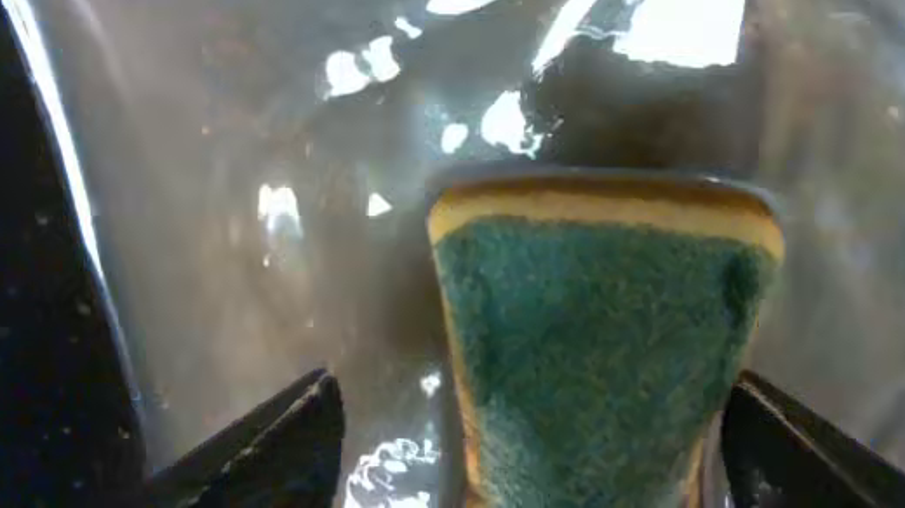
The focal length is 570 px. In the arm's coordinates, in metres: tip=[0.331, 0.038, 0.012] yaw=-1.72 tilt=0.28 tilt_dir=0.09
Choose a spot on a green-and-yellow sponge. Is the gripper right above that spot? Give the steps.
Green-and-yellow sponge: pixel (606, 336)
Where the gripper would land: (529, 400)
Gap right in the picture ~ 0.012 m
Gap up in the picture ~ 0.014 m
Picture right, in the arm's axes = (cos(yaw), sin(yaw)) = (cos(-1.72), sin(-1.72)) = (-0.149, -0.989)
Picture up, in the arm's axes = (-sin(yaw), cos(yaw)) = (0.989, -0.149)
Move = gap right * picture right + gap up * picture up = 0.012 * (-0.149, -0.989) + 0.014 * (0.989, -0.149) = (0.012, -0.014) m
Target = tip + move = (0.331, 0.038) + (0.012, -0.014) = (0.343, 0.024) m
Distance to move = sqrt(0.012**2 + (-0.014)**2) = 0.018 m
Lined up (within 0.02 m)? 0.018 < 0.02, so yes
